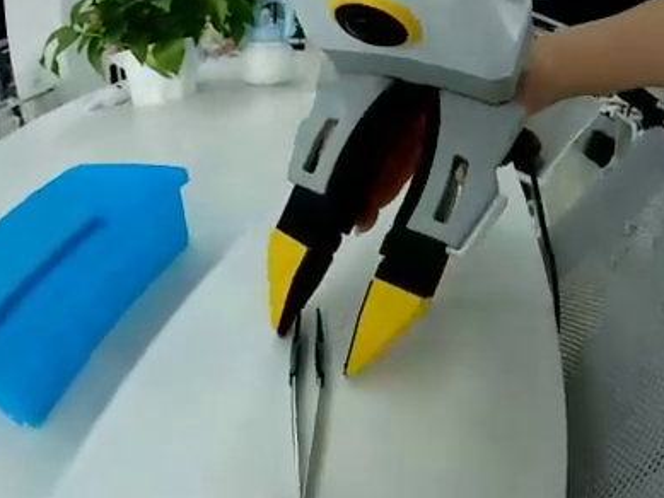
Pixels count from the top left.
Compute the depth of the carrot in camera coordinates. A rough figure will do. no carrot in this image
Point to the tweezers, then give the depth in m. (296, 398), 0.15 metres
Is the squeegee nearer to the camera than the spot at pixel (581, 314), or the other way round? not found
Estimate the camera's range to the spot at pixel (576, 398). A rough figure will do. 0.17 metres
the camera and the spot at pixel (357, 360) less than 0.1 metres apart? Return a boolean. false
